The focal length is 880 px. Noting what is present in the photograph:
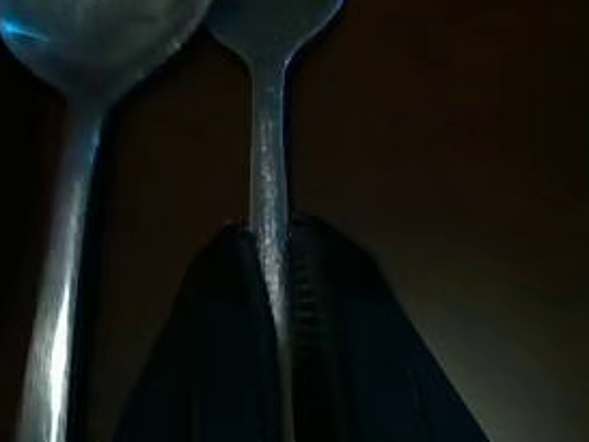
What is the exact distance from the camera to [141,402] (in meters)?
0.082

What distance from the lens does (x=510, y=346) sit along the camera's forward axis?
0.115 metres

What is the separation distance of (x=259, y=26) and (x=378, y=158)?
2.6 centimetres

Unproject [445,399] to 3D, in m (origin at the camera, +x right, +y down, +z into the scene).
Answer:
(0.013, 0.016, 0.082)

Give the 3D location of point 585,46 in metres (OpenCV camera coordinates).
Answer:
(0.042, -0.026, 0.132)

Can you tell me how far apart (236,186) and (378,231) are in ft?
0.069

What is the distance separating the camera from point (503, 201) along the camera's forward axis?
12.3cm

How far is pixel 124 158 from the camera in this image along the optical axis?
0.122 m

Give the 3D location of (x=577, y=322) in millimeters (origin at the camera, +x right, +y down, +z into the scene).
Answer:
(35, 12, 116)

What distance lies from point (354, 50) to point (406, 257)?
33 millimetres

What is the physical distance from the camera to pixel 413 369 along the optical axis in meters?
0.083

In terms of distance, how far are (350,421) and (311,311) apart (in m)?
0.014

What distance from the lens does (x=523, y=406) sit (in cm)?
11.2

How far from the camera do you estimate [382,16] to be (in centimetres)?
13.9

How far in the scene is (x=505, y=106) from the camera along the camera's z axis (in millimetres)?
130

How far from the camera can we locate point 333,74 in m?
0.130

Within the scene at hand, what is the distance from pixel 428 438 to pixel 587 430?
4.1 centimetres

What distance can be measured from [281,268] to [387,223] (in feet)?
0.092
